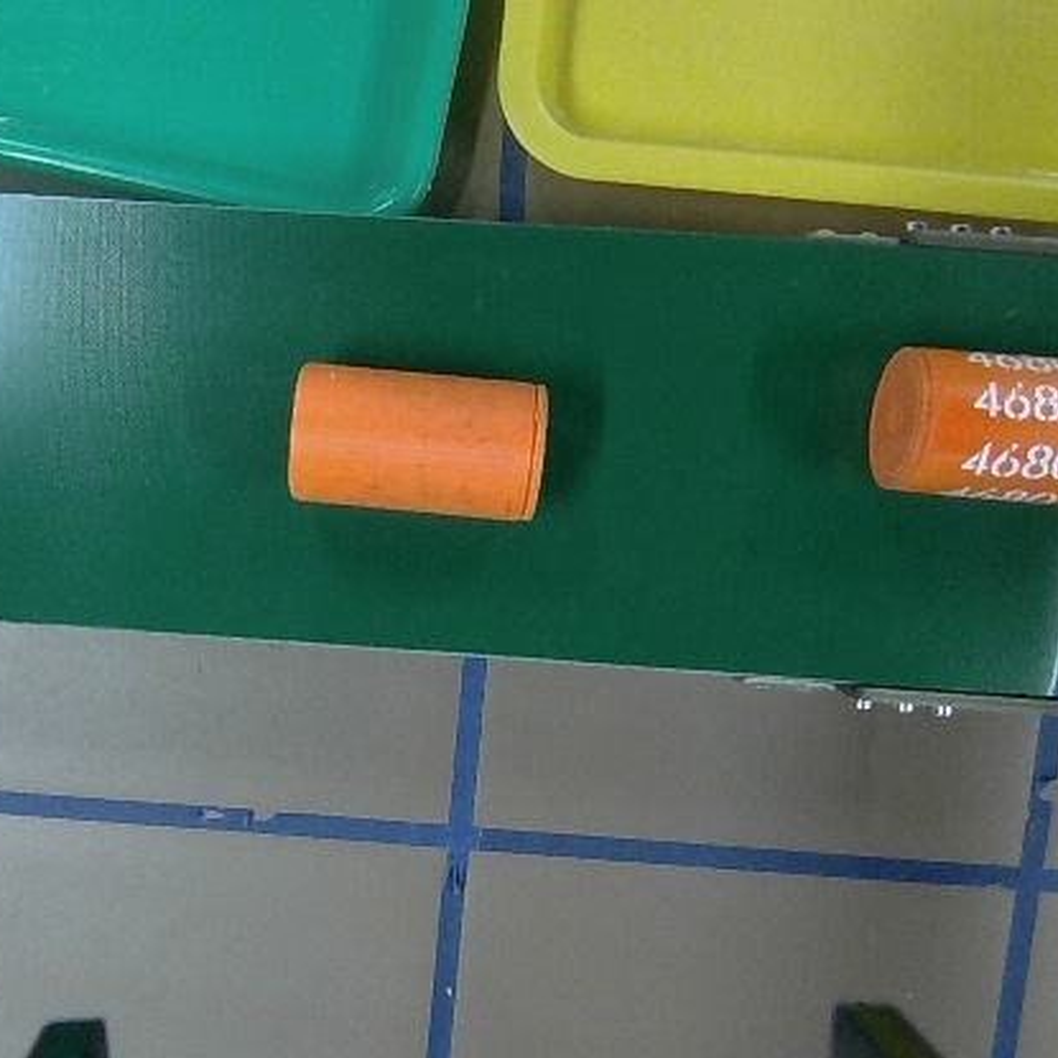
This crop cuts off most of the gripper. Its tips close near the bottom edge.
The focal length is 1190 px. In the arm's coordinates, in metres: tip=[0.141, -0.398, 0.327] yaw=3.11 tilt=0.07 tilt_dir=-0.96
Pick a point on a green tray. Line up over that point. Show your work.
Green tray: pixel (44, 414)
Spot straight below the gripper: (438, 703)
Error right in the picture ≈ -0.137 m
Error up in the picture ≈ 0.115 m
Picture right, in the arm's axes = (cos(yaw), sin(yaw)) = (cos(3.11), sin(3.11)) = (-1.000, 0.032)
Picture up, in the arm's axes = (-sin(yaw), cos(yaw)) = (-0.032, -1.000)
Move = error right · picture right + error up · picture up = -0.137 · (-1.000, 0.032) + 0.115 · (-0.032, -1.000) = (0.133, -0.119) m
Target = tip + move = (0.141, -0.398) + (0.133, -0.119) = (0.274, -0.517) m
Distance to move = √(0.133² + (-0.119)²) = 0.178 m
Lined up before moving (within 0.02 m)? 0.178 ≥ 0.02, so no
